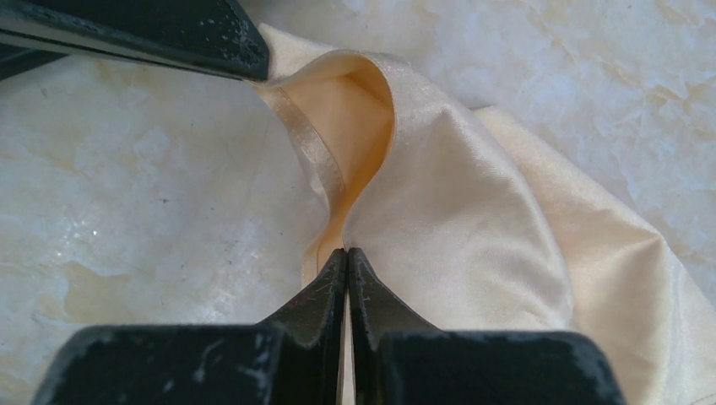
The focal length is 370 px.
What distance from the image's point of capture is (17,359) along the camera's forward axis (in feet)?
0.57

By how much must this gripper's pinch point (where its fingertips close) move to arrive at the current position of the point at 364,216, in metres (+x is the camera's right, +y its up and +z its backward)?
(0.007, 0.015, -0.022)

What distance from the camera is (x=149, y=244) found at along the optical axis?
18.1 cm

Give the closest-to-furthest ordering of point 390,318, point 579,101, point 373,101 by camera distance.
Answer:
point 390,318
point 373,101
point 579,101

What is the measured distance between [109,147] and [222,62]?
0.10 m

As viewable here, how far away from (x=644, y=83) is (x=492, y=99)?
0.334 feet

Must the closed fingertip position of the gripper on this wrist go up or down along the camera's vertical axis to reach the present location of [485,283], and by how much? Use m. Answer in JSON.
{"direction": "down", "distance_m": 0.021}

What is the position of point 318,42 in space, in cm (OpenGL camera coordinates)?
(-2.1, 8.5, -19.1)

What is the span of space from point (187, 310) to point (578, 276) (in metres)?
0.21

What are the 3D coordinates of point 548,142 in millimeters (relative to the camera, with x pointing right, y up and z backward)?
(111, 37, -212)

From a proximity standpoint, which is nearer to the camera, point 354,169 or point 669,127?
point 354,169

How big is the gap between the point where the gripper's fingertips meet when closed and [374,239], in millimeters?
33

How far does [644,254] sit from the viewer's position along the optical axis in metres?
0.19

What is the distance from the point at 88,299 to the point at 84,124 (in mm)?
85

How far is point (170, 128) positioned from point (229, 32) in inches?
3.26

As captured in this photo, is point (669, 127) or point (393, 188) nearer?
point (393, 188)

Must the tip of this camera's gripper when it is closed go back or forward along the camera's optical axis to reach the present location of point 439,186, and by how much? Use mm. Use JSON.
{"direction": "forward", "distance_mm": 25}

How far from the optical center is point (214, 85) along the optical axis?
0.18 metres

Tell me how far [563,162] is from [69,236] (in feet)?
0.84

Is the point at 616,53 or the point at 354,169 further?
the point at 616,53

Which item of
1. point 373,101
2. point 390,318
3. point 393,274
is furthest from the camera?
point 393,274

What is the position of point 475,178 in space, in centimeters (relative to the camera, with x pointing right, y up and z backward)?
(5.5, 1.2, -17.2)

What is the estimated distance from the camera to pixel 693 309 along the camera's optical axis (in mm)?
203

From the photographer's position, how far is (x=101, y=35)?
0.09 metres

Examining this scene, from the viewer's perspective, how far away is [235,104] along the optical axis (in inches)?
7.30

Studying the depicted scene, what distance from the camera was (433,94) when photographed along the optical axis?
15.6 cm

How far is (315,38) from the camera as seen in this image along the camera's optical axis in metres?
0.19
